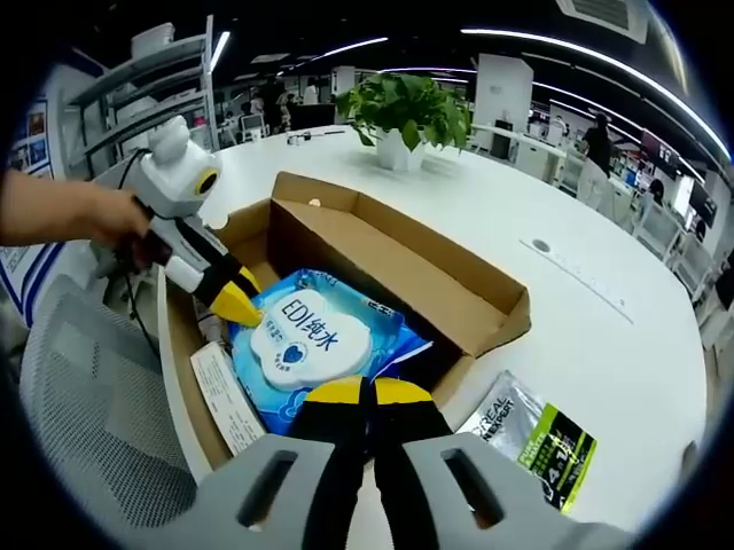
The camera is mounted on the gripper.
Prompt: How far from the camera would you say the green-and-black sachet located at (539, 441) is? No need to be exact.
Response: about 14 cm

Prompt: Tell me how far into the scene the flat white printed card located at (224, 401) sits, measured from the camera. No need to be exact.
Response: about 12 cm

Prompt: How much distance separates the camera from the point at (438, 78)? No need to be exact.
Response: about 449 cm

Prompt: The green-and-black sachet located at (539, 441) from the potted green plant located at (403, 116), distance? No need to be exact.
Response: about 65 cm

